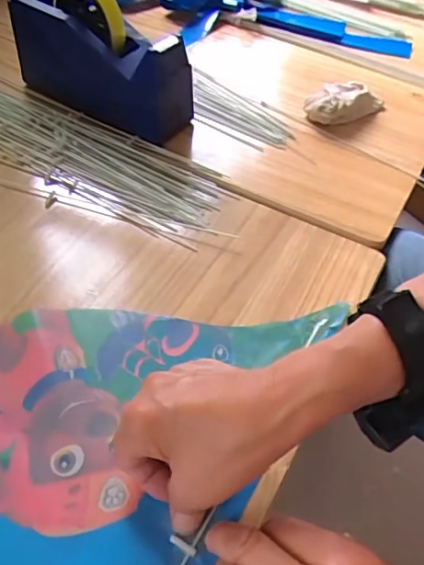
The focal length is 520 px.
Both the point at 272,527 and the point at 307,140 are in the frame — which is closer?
the point at 272,527

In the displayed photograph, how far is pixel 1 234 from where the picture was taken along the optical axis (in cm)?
46.9

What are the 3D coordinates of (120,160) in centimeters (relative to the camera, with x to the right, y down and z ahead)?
(-9.3, -12.3, 52.3)

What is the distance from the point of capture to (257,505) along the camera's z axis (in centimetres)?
32.9

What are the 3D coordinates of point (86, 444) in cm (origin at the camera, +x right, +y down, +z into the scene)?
(-8.3, 10.8, 34.3)

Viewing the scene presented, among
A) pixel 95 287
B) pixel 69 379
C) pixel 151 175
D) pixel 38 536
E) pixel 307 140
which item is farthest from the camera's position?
pixel 307 140

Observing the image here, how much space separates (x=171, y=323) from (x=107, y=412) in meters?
0.087

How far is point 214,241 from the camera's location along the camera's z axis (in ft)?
1.531

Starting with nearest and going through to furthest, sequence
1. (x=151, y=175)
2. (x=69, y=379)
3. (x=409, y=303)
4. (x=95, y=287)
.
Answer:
(x=409, y=303) < (x=69, y=379) < (x=95, y=287) < (x=151, y=175)

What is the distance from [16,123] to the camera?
552 mm

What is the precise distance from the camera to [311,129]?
58.0cm

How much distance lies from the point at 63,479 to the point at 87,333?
0.112m

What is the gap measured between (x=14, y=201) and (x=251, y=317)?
0.258m

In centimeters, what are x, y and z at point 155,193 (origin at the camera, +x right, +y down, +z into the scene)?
(-5.4, -8.6, 50.0)

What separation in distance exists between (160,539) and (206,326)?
0.519ft

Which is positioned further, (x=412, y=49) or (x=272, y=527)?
(x=412, y=49)

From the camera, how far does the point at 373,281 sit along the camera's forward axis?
1.491ft

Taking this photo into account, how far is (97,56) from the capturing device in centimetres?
50.9

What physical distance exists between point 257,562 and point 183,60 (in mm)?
447

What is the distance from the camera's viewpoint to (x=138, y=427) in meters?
0.282

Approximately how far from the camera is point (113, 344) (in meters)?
0.399

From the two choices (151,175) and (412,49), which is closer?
(151,175)

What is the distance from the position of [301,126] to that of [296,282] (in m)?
0.226
